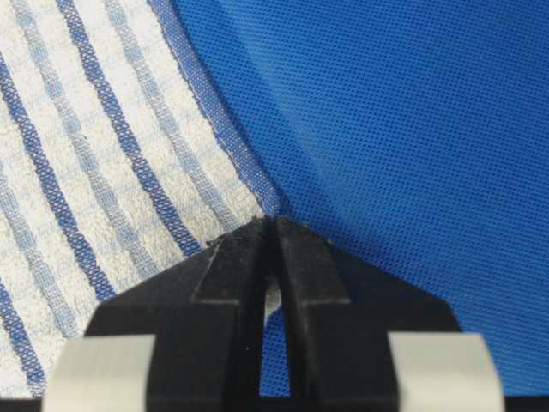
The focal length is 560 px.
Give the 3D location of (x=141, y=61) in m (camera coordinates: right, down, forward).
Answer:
(-0.033, -0.039, 0.143)

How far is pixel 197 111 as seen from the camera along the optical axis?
6.36 inches

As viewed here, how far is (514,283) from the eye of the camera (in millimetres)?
141

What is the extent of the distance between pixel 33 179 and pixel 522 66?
13.7cm

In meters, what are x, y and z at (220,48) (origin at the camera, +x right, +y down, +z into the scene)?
(-0.013, -0.043, 0.144)

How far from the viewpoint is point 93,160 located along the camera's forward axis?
0.521 ft

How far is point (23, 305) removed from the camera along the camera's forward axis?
15.6 centimetres

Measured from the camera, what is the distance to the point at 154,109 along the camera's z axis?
16.1 centimetres

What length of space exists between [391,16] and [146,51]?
6.4cm

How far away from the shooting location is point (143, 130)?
0.526 feet

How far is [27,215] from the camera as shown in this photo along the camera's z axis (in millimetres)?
157

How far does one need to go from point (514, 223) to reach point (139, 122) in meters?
0.11

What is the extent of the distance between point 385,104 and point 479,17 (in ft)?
0.11

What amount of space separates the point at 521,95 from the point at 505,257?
42 millimetres

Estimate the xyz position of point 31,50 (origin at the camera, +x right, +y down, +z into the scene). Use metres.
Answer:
(-0.062, -0.042, 0.143)

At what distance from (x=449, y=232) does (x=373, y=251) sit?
0.074ft

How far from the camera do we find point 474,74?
0.14 m

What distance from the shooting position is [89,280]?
15.7 cm
